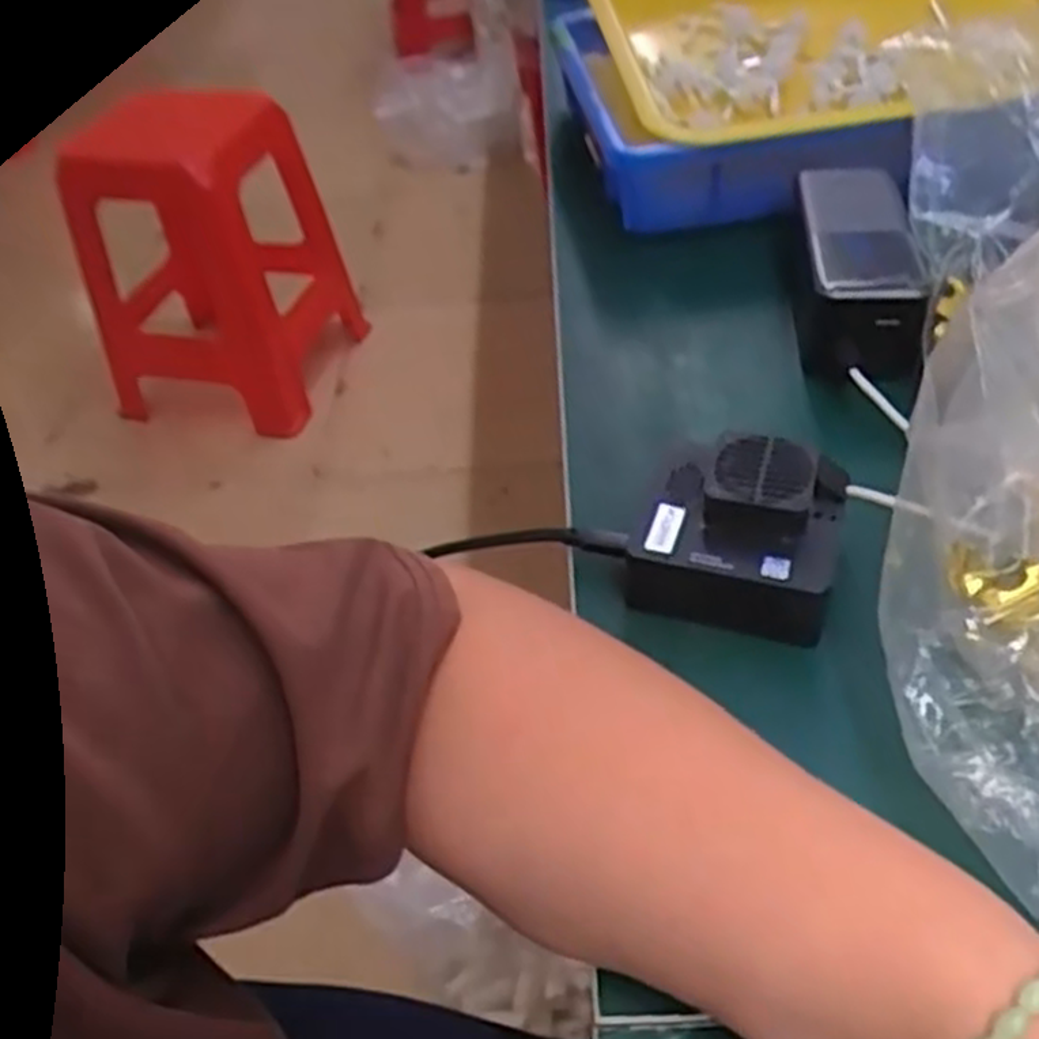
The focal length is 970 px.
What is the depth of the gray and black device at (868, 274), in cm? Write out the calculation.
Opposite edges: (870, 168), (870, 379)
Physical size ~ 11.1 cm
Size in pixels = 379 - 168 = 211 px
Depth = focal length * physical size / size in pixels = 970 * 11.1 / 211 = 51.0 cm
